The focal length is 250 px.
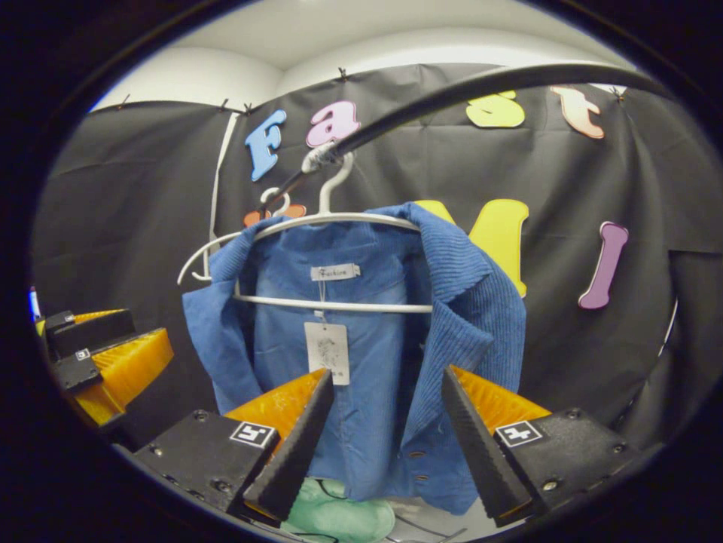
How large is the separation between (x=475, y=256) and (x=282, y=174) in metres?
0.838

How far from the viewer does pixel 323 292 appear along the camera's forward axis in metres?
0.263

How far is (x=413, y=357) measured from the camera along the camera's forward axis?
10.12 inches

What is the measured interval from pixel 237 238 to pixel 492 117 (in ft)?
2.653

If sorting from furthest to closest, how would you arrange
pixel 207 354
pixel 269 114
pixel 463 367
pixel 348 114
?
pixel 269 114 → pixel 348 114 → pixel 207 354 → pixel 463 367

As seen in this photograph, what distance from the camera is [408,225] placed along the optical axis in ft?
0.711

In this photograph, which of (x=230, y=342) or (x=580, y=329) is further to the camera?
(x=580, y=329)

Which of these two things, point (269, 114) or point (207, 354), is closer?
point (207, 354)

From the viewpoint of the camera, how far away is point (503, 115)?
1.724ft

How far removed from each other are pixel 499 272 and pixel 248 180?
39.75 inches

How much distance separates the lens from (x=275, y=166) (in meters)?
0.821

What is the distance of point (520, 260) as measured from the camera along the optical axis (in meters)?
0.542

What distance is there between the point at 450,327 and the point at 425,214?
0.106 m

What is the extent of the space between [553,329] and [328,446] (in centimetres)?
65.7

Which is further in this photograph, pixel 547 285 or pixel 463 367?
pixel 547 285

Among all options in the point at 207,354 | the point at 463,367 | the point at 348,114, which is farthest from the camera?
the point at 348,114

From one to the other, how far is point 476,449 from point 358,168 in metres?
0.779

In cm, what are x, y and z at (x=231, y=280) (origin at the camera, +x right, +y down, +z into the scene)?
(-14.9, 1.1, 24.9)

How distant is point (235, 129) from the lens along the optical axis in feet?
3.032

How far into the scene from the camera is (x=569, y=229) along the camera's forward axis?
0.479 meters

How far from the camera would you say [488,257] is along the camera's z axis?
0.178 meters

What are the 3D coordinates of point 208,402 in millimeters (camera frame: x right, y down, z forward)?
(-765, 698, 838)

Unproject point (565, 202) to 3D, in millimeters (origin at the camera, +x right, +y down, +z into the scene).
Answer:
(564, -230, 478)
